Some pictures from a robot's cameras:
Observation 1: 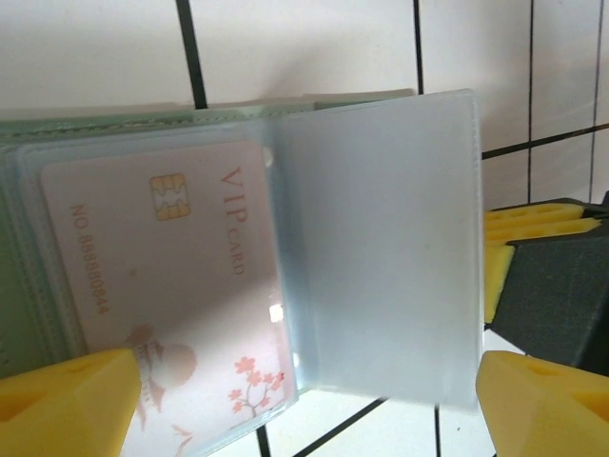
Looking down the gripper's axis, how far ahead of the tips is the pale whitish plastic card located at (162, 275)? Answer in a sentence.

The approach depth from the fingertips to the pale whitish plastic card located at (162, 275) is about 0.7 inches.

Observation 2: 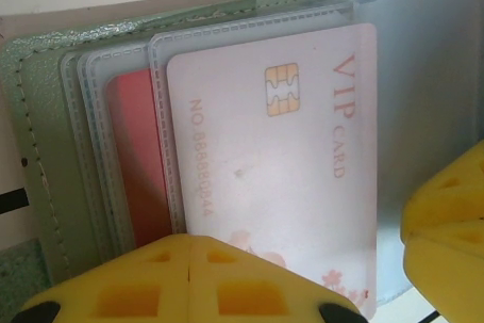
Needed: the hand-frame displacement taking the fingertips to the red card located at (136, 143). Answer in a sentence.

The gripper-frame move from the fingertips to the red card located at (136, 143) is 0.4 inches left, 1.0 inches up and 0.2 inches forward.

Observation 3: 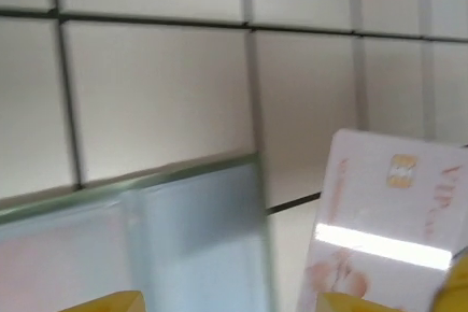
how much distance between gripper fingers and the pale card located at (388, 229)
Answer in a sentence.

The gap between the jaw tips and the pale card located at (388, 229) is about 3.3 inches.

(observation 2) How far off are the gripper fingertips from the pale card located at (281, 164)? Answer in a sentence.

The pale card located at (281, 164) sits 1.2 inches from the gripper's fingertips.

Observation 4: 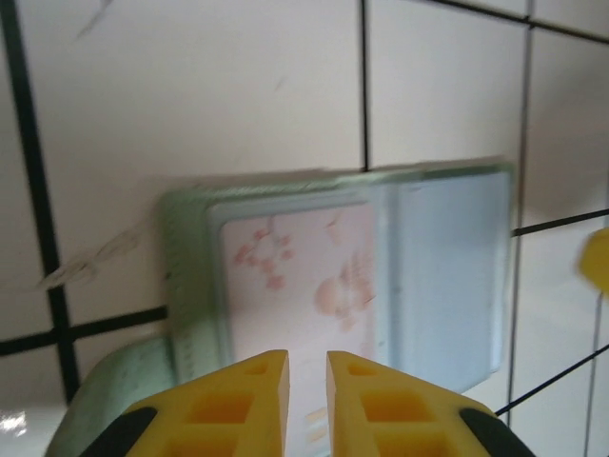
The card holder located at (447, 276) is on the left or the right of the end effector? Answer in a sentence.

Aligning the TCP with the card holder located at (447, 276) requires a shift to the right.

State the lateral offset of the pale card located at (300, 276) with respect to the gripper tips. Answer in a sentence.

Measured sideways from the fingers, the position of the pale card located at (300, 276) is 0.1 inches left.

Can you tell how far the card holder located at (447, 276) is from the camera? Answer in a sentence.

The scene depth at the card holder located at (447, 276) is 6.2 inches.

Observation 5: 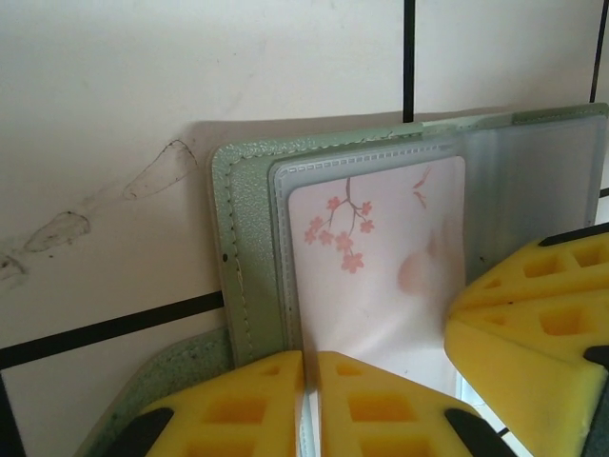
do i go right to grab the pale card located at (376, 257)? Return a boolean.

true

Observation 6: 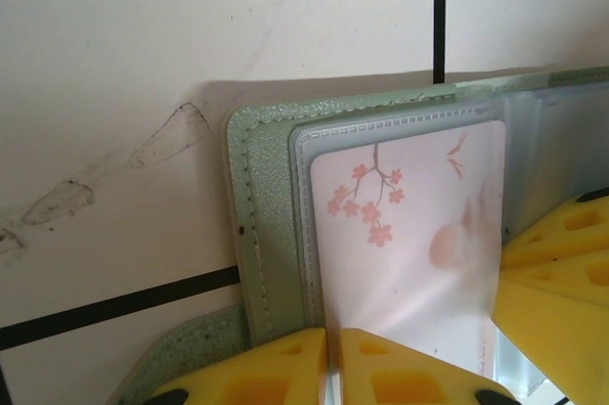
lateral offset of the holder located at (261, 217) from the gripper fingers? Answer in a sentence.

For the fingers to line up with the holder located at (261, 217), the hand should shift 0.5 inches left.

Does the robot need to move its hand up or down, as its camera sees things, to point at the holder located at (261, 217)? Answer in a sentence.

As shown by the wrist cam, the gripper reaches the holder located at (261, 217) in aim by moving up.

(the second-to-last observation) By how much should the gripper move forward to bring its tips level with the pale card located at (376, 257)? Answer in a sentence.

Measured along the approach axis, the fingertips are short of the pale card located at (376, 257) by 0.6 inches.

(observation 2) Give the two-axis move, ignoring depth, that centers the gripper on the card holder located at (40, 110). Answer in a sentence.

The sideways and vertical offset from the gripper's axis to the card holder located at (40, 110) is 1.1 inches left and 1.4 inches up.

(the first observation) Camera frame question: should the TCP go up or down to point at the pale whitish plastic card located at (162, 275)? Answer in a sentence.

To face the pale whitish plastic card located at (162, 275) head-on, the arm should shift in its camera frame up.

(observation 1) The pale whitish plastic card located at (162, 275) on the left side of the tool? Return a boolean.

true

